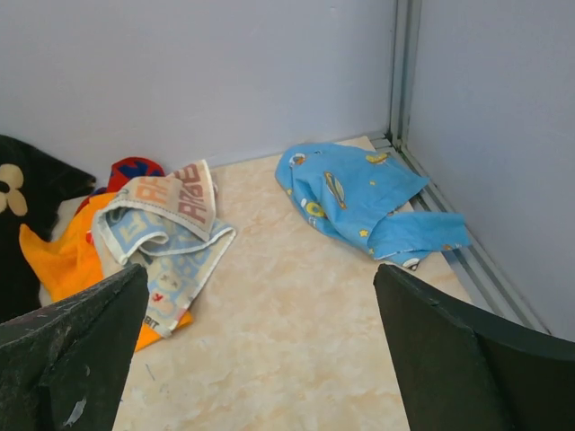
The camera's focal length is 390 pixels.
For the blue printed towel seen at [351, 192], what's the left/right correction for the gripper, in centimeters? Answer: Measured sideways from the fingers, the position of the blue printed towel seen at [351, 192] is 11.6 centimeters right.
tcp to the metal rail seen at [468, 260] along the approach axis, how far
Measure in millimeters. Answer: Looking down the gripper's axis, the fingertips are behind the metal rail seen at [468, 260] by 193 millimeters.
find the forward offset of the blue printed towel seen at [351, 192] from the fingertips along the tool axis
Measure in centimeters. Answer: The blue printed towel seen at [351, 192] lies ahead of the gripper tips, along the gripper axis, by 30.7 centimeters.
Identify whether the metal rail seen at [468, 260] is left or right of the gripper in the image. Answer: From the hand's current position, the metal rail seen at [468, 260] is to the right.
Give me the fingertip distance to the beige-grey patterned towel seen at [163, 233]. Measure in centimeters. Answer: The gap between the jaw tips and the beige-grey patterned towel seen at [163, 233] is about 35.6 centimeters.
